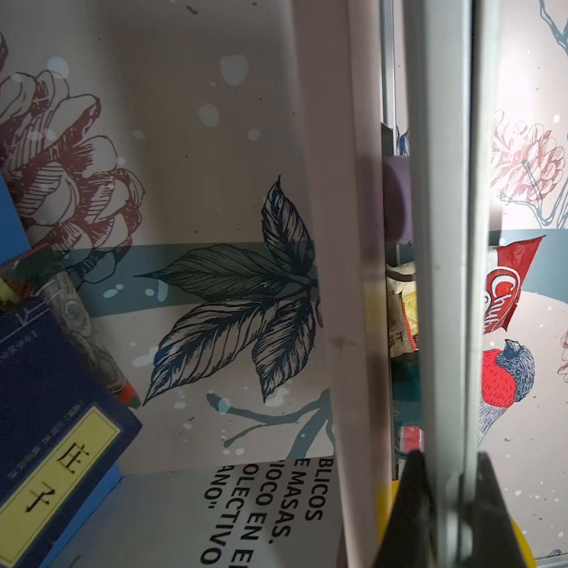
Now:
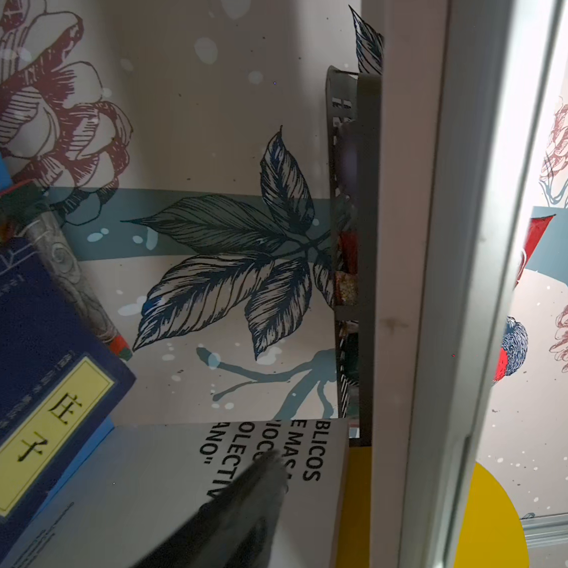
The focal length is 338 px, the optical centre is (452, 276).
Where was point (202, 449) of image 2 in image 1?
[207, 493]
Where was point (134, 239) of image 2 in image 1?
[146, 292]
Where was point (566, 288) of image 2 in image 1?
[567, 308]
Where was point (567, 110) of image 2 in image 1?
[549, 136]
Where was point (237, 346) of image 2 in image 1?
[246, 390]
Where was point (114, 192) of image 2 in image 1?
[128, 249]
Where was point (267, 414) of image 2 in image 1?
[275, 457]
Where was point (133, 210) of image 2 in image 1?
[146, 265]
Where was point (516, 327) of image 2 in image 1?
[521, 351]
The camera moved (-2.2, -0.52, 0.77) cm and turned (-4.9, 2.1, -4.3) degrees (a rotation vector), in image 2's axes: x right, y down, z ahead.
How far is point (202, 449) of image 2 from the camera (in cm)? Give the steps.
Match in image 1: (207, 493)
Lens distortion: small, but non-square pixels can throw off triangulation
Depth ≈ 31.9 cm
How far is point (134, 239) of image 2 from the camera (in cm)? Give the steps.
Match in image 1: (146, 292)
Lens distortion: small
With the camera's turn undone = (146, 292) rotated by (4.9, -2.1, 4.3) degrees = (123, 239)
Shift in x = 123 - 134 = -11 px
Pixels from centre = 123 - 452 = -329 px
Depth = (focal length * move right - pixels from centre * move ahead) / shift = (338 * (-2.2) - (-329) * 0.77) / (-11) = (-743.6 - (-253.33)) / (-11) = -490.27 / (-11) = 44.6 cm
